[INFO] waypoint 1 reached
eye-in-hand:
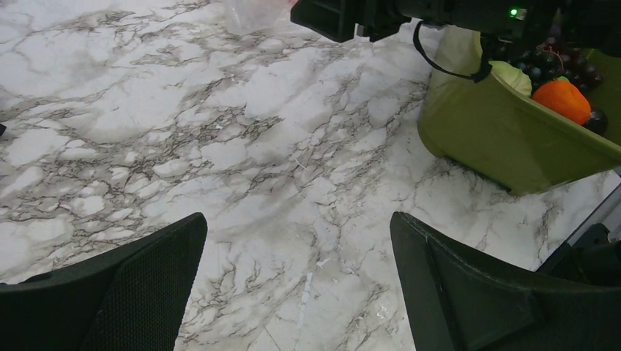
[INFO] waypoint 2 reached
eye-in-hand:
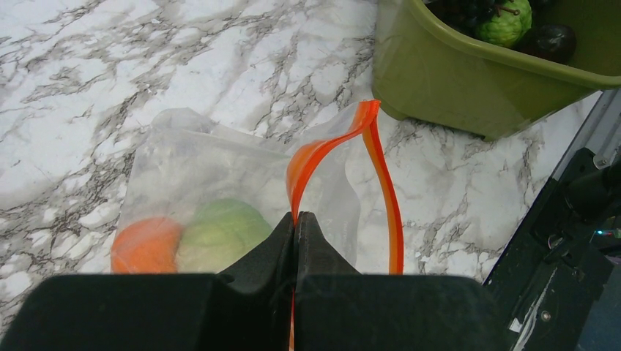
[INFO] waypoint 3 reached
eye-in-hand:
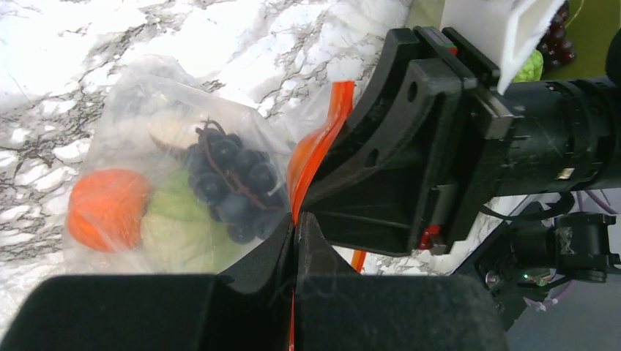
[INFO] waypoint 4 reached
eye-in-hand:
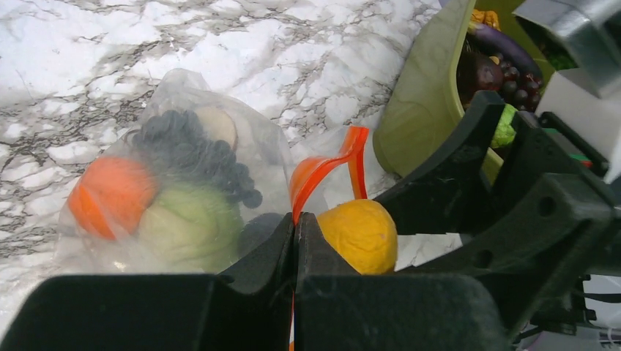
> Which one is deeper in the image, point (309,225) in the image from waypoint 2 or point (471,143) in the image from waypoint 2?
point (471,143) in the image from waypoint 2
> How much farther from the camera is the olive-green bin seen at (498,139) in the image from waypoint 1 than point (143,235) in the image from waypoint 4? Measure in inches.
5.4
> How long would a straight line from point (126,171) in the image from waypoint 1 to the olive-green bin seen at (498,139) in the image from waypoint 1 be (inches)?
18.3
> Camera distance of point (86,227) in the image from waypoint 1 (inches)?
13.0
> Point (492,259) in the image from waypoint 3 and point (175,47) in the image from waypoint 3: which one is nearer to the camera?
point (175,47) in the image from waypoint 3
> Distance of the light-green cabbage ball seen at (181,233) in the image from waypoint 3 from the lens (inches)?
11.5
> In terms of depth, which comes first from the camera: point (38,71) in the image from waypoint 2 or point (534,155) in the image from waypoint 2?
point (38,71) in the image from waypoint 2
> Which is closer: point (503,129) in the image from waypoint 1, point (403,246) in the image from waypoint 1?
point (403,246) in the image from waypoint 1
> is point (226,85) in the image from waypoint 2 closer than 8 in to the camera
No
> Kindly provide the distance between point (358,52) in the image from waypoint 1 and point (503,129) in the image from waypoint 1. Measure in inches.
11.1
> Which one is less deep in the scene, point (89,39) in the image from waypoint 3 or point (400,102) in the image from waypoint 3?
point (400,102) in the image from waypoint 3
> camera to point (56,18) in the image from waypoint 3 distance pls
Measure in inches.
12.6
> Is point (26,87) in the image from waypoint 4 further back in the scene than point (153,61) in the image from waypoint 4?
No
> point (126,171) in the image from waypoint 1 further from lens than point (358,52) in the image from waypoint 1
No
